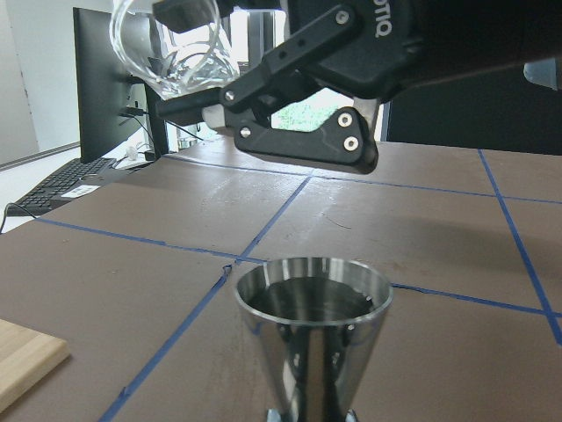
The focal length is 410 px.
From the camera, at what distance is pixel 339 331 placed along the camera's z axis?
0.525 feet

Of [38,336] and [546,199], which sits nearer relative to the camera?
[38,336]

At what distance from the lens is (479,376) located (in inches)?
15.50

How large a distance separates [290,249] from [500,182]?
567 millimetres

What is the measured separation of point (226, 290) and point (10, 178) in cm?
104.1

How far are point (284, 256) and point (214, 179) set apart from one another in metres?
0.378

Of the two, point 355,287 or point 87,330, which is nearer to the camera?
point 355,287

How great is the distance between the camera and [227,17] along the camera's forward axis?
0.227 meters

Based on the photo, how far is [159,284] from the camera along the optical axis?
53.6cm

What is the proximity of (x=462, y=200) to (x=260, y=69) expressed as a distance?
0.735m

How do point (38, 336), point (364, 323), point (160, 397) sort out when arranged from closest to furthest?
point (364, 323), point (160, 397), point (38, 336)

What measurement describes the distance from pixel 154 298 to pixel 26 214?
0.644m

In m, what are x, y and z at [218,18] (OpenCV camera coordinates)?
(-0.031, -0.095, 0.199)

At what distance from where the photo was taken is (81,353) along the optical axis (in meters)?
0.419

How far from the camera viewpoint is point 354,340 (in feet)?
0.538

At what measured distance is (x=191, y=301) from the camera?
19.79 inches

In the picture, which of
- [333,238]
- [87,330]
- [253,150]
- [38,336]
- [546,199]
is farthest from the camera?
[546,199]

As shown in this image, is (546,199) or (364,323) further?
(546,199)

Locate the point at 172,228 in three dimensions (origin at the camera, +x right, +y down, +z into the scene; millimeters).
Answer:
(-184, 25, 692)

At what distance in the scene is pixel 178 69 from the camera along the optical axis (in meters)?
0.206

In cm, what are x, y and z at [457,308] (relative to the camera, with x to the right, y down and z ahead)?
(21.3, 11.4, 49.2)

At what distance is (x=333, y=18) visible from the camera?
0.563ft

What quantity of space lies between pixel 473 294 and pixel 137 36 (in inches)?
19.07
